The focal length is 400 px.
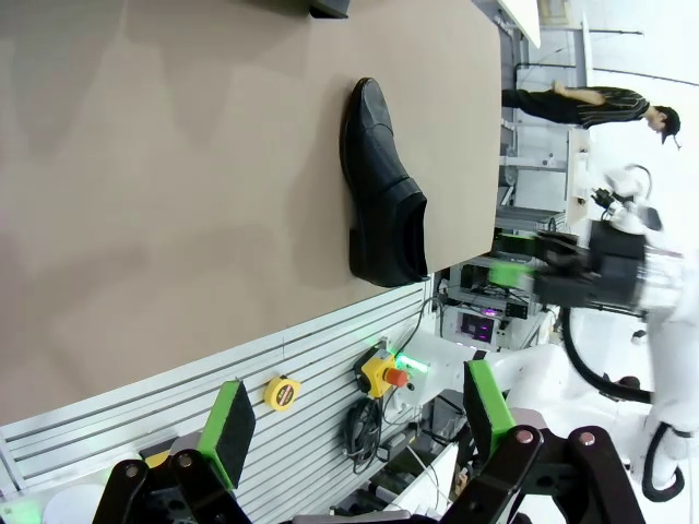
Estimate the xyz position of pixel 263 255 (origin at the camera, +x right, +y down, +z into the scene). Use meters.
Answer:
(-0.093, -0.014, 0.422)

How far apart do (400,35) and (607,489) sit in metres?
0.621

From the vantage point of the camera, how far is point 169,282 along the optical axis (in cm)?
33.9

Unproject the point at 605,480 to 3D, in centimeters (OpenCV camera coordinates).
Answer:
(6.4, 5.3, 7.5)

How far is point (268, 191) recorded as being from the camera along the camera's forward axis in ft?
1.343

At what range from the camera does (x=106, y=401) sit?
1.399 ft

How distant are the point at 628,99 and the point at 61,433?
3.143m

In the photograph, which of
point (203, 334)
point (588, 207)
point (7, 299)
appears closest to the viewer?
point (7, 299)

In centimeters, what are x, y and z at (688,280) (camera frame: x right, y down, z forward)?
(36.5, 1.2, 31.7)

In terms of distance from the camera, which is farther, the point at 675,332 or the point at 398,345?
the point at 398,345

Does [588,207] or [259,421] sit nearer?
[259,421]

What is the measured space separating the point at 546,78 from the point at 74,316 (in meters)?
4.239

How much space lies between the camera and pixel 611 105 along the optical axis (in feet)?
7.048

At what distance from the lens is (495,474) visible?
0.083 m

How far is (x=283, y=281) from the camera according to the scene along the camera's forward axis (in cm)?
45.1

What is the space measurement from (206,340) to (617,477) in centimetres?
37.4

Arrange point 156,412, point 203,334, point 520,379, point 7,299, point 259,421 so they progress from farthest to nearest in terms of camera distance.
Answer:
1. point 520,379
2. point 259,421
3. point 156,412
4. point 203,334
5. point 7,299

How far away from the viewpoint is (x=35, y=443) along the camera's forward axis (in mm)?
344

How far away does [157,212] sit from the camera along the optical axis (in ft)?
1.041

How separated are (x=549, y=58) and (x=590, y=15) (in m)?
0.669

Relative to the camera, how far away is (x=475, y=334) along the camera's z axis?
9.650ft

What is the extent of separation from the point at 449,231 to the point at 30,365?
71.8 cm

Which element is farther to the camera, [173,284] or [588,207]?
[588,207]
